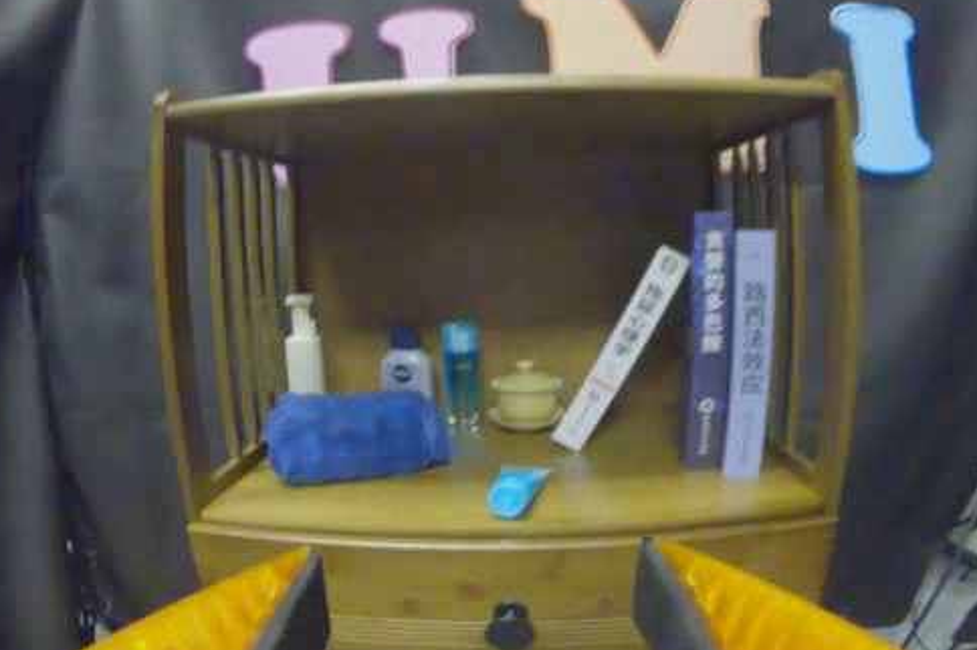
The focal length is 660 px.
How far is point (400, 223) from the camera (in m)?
0.81
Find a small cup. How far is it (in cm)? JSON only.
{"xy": [525, 392], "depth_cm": 73.0}
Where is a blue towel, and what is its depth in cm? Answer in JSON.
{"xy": [348, 437], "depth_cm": 59.3}
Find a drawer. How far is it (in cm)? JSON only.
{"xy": [410, 588], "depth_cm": 48.6}
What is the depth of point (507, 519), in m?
0.51
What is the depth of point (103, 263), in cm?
78.0
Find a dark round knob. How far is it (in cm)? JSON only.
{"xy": [509, 634], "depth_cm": 46.8}
